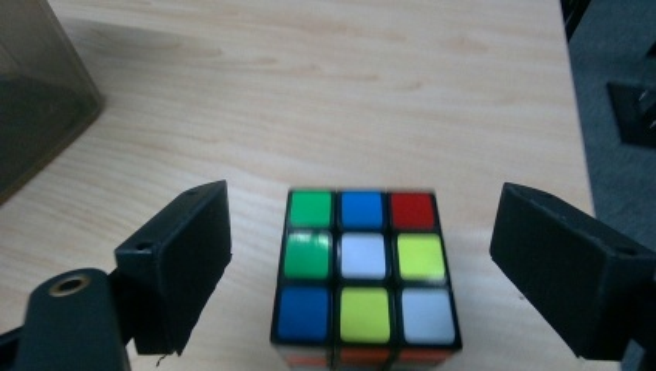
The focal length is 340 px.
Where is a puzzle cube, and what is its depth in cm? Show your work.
Location: (361, 268)
Edge pixels: (277, 279), (447, 279)
Size in pixels = 447 − 277 = 170 px
Real size ≈ 5.4 cm
Distance from the camera = focal length × real size / size in pixels = 340 × 5.4 / 170 = 10.8 cm
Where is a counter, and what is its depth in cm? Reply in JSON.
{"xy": [348, 93], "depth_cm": 24.6}
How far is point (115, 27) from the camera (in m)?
0.314
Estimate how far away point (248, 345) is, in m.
0.148
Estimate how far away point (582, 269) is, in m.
0.064
